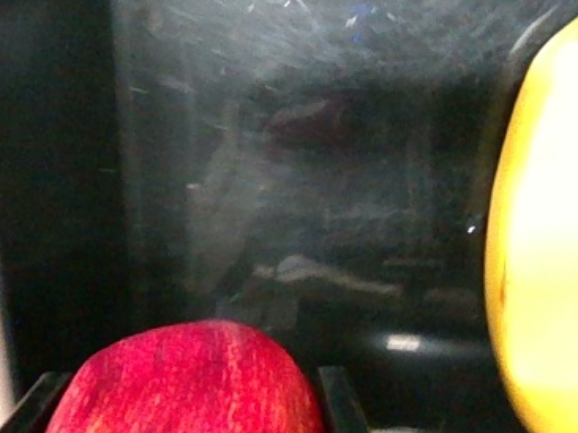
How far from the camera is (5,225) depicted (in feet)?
0.59

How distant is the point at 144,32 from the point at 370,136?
10.2cm

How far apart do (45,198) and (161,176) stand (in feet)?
0.23

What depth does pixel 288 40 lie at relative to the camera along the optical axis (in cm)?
23.9

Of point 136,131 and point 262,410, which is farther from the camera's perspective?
point 136,131

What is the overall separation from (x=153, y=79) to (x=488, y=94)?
0.13 m

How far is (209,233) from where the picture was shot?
0.28 metres

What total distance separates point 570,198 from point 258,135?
0.12m

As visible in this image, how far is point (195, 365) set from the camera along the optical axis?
5.52 inches

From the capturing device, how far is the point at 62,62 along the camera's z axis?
206 millimetres

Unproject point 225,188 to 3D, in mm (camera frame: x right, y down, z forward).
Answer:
(-28, -12, 266)

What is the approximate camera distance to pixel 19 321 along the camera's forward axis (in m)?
0.19

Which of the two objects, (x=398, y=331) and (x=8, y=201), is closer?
(x=8, y=201)

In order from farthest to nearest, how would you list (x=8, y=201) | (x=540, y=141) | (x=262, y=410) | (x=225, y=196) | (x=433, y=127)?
1. (x=225, y=196)
2. (x=433, y=127)
3. (x=540, y=141)
4. (x=8, y=201)
5. (x=262, y=410)

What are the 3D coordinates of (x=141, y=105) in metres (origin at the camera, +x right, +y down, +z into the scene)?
(-0.063, -0.048, 0.256)

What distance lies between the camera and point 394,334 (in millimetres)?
282

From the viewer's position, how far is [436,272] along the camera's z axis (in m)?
0.27

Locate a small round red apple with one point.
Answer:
(179, 427)
